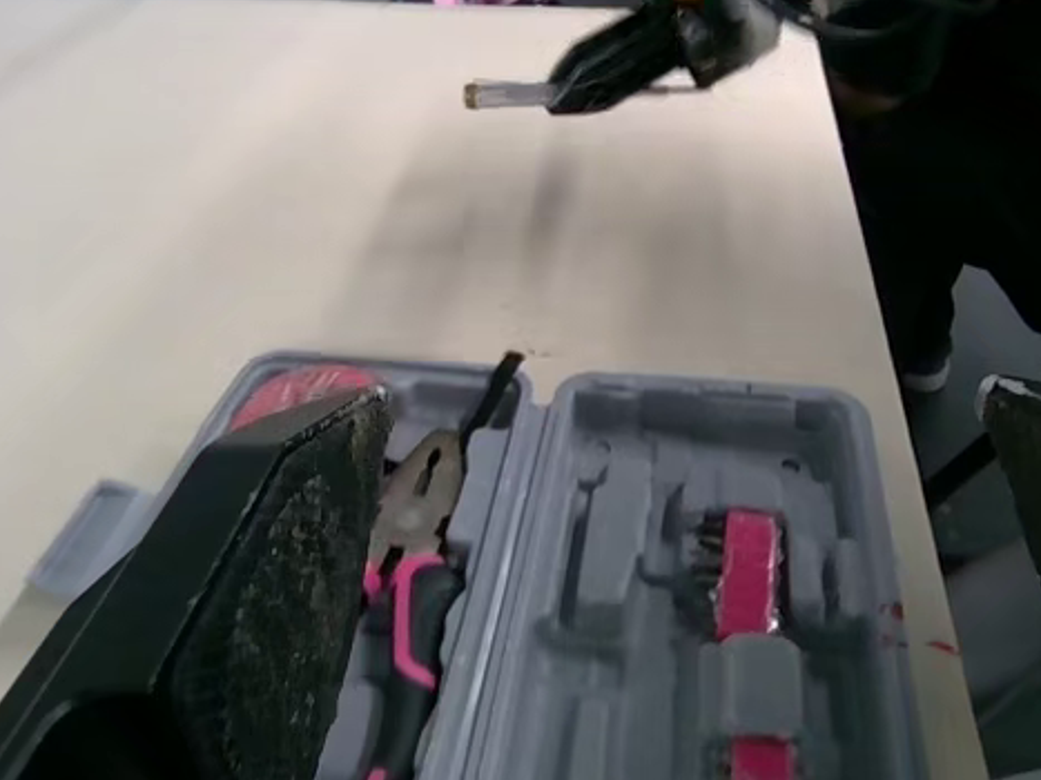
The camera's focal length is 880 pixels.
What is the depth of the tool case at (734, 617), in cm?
25.6
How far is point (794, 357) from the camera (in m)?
0.363
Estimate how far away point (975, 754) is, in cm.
23.6
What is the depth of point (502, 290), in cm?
41.1
